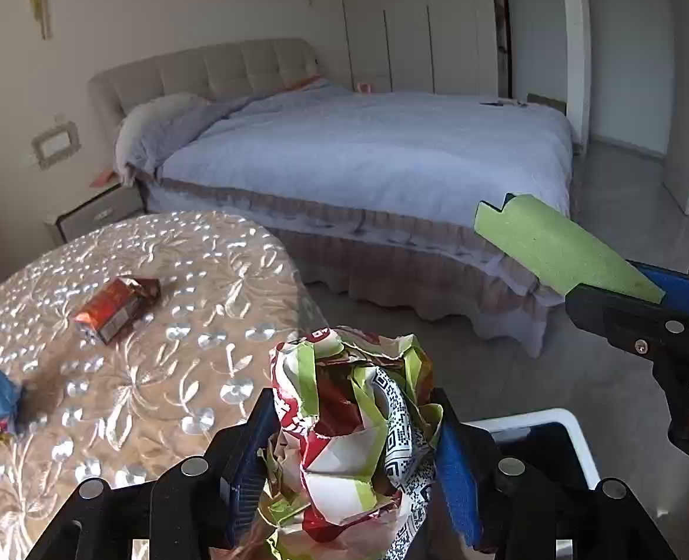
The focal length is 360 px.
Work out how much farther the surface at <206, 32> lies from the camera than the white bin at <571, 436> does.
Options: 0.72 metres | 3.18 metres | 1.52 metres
1.52 metres

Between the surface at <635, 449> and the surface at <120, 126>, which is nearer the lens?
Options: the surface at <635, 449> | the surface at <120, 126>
the surface at <635, 449>

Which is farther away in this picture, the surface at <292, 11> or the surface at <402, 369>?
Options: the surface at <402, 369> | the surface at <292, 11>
the surface at <292, 11>

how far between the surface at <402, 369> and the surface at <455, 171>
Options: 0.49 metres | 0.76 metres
0.76 metres

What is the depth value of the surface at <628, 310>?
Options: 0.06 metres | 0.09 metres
0.09 metres

